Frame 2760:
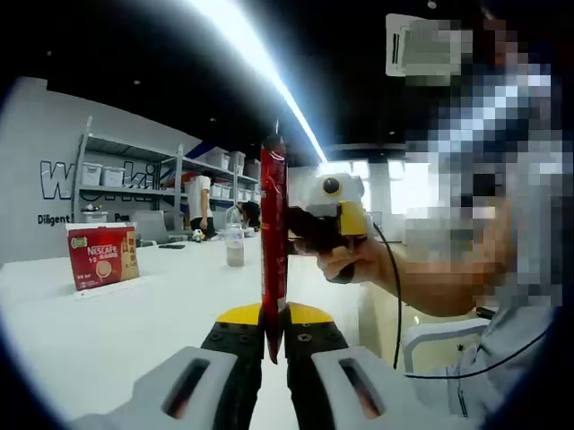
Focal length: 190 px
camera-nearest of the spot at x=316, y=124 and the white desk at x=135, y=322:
the white desk at x=135, y=322
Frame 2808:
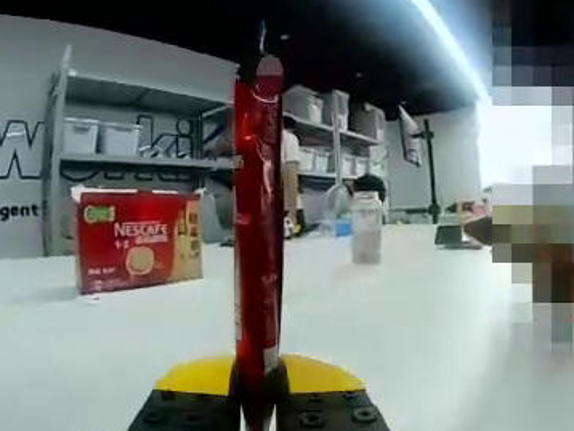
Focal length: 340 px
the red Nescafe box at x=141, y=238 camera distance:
2 feet
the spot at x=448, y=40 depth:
10 feet
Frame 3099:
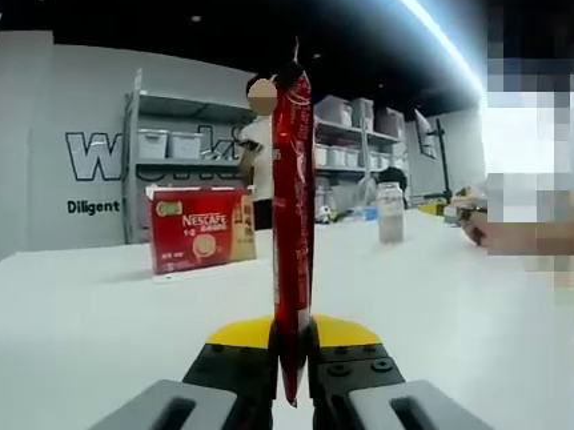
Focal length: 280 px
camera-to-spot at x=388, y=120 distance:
15 feet
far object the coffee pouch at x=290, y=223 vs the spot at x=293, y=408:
the spot at x=293, y=408
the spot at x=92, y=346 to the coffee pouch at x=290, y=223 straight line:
1 foot
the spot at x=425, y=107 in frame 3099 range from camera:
16 feet
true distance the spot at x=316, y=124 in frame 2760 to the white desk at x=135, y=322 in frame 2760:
13 feet
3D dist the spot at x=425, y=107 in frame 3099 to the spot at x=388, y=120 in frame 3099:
4 feet
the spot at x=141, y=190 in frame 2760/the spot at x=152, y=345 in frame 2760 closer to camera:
the spot at x=152, y=345 in frame 2760
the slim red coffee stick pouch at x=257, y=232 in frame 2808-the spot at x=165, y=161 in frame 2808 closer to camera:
the slim red coffee stick pouch at x=257, y=232 in frame 2808
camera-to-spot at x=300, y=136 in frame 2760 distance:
14 feet
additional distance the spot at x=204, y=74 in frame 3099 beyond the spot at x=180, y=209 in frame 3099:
8 feet
